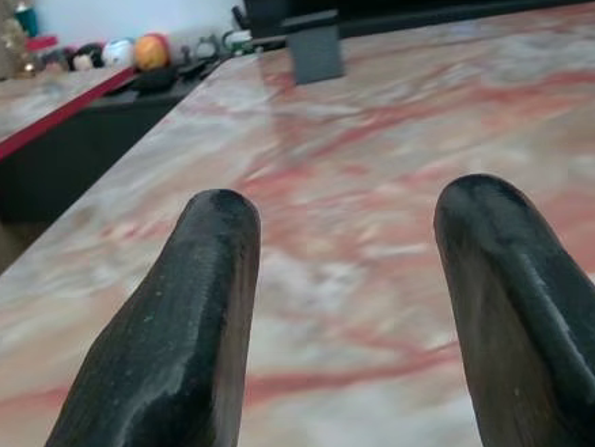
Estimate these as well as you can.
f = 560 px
### Compute the depth of point (204, 338) in camera coordinates. [centimetres]
6.2 centimetres.

### Depth of point (432, 109) from the viewer in centimetres?
51.5 centimetres.

### How do point (564, 296) and point (12, 416) compare, which is closer to the camera?
Point (564, 296).

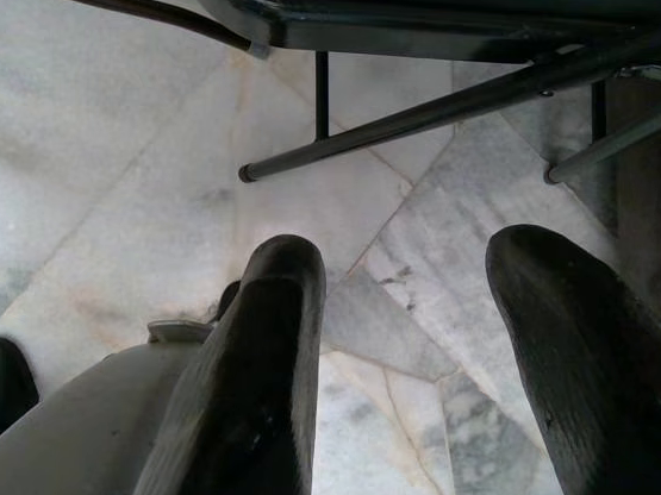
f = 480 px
### Compute the depth of point (64, 101) in camera coordinates. [centimetres]
63.0 centimetres.

### Depth of point (55, 192) from the viewer in centimetres?
63.5 centimetres.

### How do point (142, 1) and point (188, 54) compare, which is closer to the camera?
Point (142, 1).

